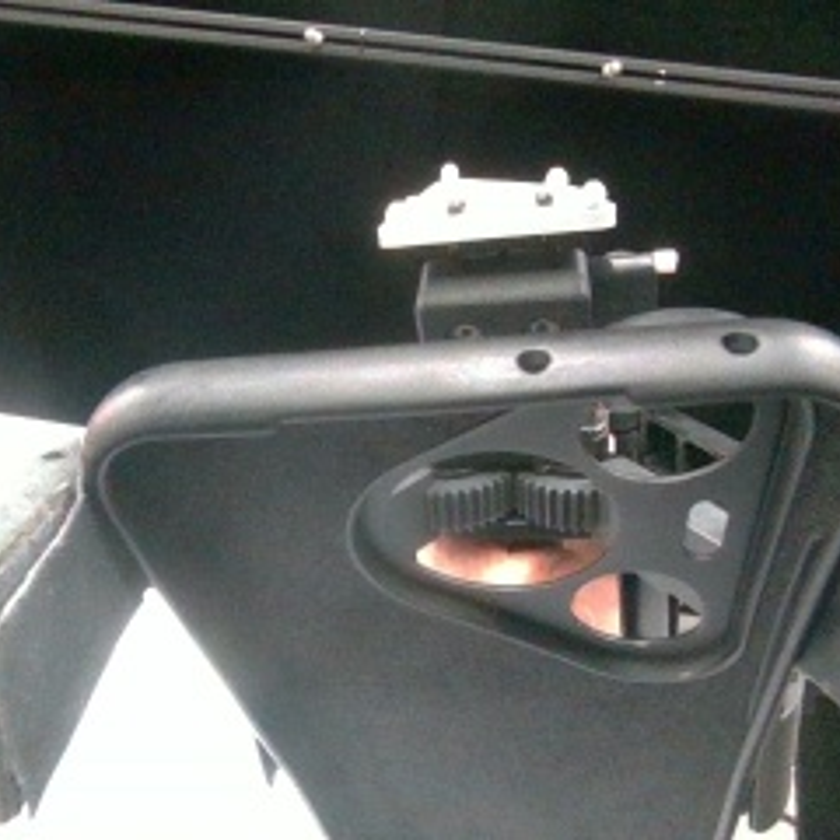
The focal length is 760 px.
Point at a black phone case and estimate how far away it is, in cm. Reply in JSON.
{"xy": [463, 719], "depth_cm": 8.9}
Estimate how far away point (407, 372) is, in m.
0.07
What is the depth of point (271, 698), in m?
0.09
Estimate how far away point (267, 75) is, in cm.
115.9
